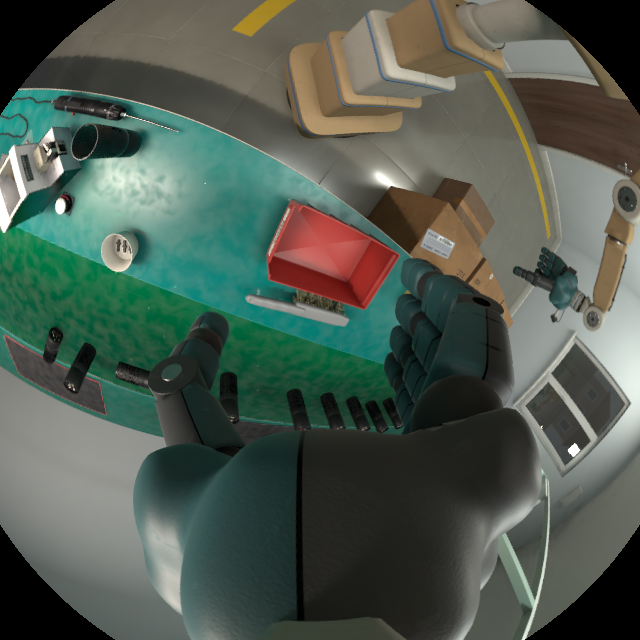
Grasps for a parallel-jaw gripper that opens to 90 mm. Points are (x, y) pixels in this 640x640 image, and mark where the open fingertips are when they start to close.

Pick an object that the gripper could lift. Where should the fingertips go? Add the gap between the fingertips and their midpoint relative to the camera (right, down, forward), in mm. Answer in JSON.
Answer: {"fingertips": [[99, 167], [113, 117]], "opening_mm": 84, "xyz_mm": [-329, -273, 158]}

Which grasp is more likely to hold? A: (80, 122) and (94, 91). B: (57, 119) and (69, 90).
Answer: A

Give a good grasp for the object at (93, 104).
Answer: [[84, 119], [95, 95]]

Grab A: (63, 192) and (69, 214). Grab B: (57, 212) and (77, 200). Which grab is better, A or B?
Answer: B

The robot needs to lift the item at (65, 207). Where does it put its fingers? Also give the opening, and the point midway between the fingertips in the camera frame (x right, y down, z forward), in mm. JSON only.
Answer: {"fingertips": [[60, 216], [76, 198]], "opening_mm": 75, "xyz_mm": [-585, -261, 246]}

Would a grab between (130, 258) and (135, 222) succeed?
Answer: No

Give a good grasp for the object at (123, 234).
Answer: [[123, 224], [140, 257]]

